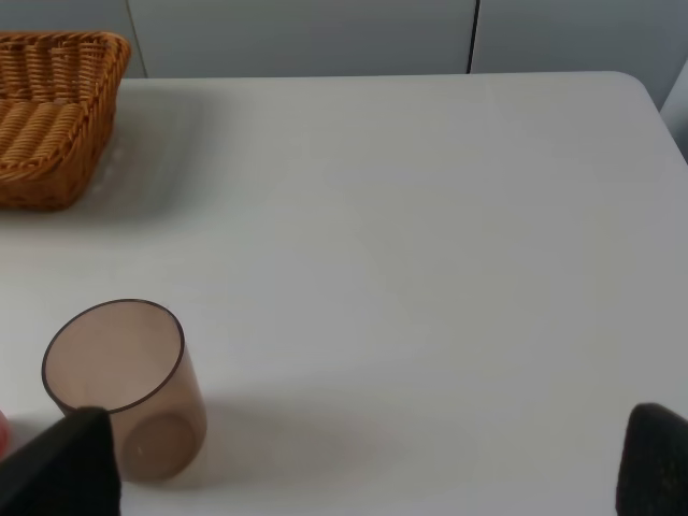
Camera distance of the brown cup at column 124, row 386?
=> Close to 388 mm.
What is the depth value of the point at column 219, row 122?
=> Maybe 601 mm.
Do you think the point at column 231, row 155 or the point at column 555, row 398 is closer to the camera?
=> It's the point at column 555, row 398.
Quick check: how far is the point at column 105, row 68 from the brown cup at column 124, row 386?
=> About 286 mm apart.
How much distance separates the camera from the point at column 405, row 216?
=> 521 mm or so.
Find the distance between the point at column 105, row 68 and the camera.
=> 542 mm, roughly.
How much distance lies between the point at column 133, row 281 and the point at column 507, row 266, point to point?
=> 274 mm
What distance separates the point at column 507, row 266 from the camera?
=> Roughly 486 mm from the viewpoint.
